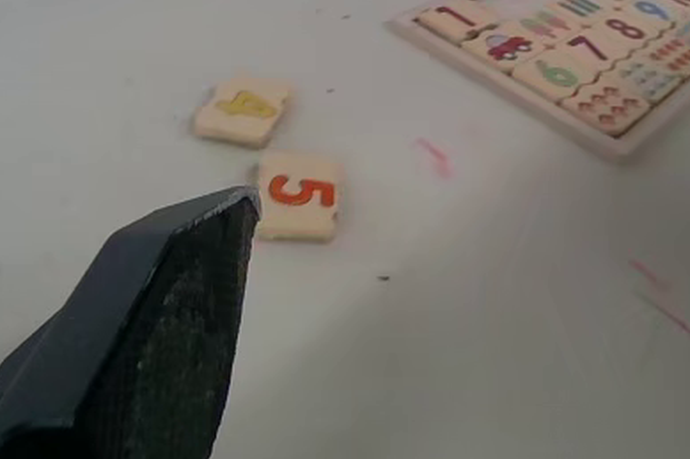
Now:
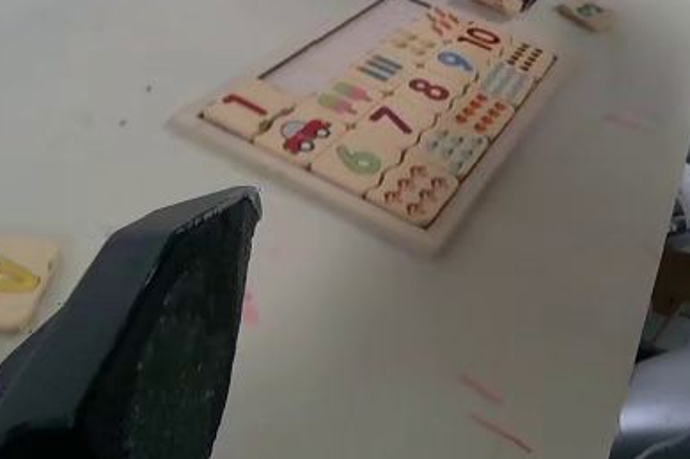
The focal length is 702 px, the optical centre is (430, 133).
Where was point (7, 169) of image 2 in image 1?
[257, 34]
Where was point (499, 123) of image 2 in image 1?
out of view
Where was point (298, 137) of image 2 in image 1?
[502, 48]
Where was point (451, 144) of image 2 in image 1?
[644, 75]
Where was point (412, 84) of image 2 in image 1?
[609, 22]
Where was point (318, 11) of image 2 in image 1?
out of view
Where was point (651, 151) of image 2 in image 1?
out of view
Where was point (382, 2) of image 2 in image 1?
out of view
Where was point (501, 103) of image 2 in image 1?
out of view
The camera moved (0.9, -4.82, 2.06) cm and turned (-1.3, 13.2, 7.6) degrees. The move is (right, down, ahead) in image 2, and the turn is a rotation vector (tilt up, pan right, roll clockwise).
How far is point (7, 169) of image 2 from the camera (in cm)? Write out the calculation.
Match in image 1: (257, 34)
Lens distortion: small
Corrected for the turn = (257, 34) rotated by (1.3, -13.2, -7.6) degrees = (57, 45)
Parallax in y = 45 − 169 = -124 px
Pixels from centre = 45 − 133 = -88 px
Depth = (focal length × move down − pixels from centre × move ahead) / parallax = (702 × (-4.82) − (-88) × 2.06) / (-124) = (-3383.64 − (-181.28)) / (-124) = -3202.36 / (-124) = 25.8 cm
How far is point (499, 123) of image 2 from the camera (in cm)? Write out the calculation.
Match in image 1: out of view, so can't triangulate
Depth ≈ 34.7 cm
